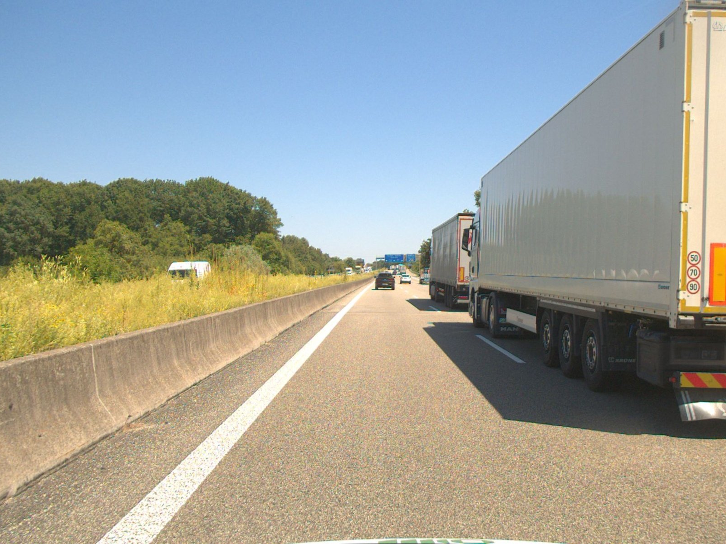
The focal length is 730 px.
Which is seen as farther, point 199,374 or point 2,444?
point 199,374

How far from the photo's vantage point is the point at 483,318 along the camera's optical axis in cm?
1984

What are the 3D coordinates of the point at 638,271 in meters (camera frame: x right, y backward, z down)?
(3.06, -8.01, 0.00)

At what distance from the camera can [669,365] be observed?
808 centimetres

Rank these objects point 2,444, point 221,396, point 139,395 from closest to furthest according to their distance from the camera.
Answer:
point 2,444 < point 139,395 < point 221,396

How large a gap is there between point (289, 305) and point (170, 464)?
15727mm

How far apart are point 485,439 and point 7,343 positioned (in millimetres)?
4233

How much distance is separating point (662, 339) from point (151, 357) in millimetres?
5853

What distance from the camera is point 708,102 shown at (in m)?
6.30

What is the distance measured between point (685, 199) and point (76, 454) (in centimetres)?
580

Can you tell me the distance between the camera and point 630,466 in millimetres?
5780

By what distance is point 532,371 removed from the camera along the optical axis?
38.1 feet

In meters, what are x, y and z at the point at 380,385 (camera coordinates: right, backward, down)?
(0.24, -10.06, 1.49)

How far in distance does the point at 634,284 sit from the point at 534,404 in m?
1.77

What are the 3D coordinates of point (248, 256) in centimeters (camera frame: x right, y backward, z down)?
(-324, -2098, -42)

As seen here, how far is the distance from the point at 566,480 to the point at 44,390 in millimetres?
4097

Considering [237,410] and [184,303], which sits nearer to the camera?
[237,410]

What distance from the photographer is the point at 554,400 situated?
893 cm

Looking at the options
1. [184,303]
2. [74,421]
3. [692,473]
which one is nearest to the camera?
[692,473]

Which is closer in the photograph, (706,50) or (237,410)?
(706,50)

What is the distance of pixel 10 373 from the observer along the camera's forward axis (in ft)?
17.9

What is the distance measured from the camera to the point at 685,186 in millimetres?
6797

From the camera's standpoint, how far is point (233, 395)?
929 centimetres
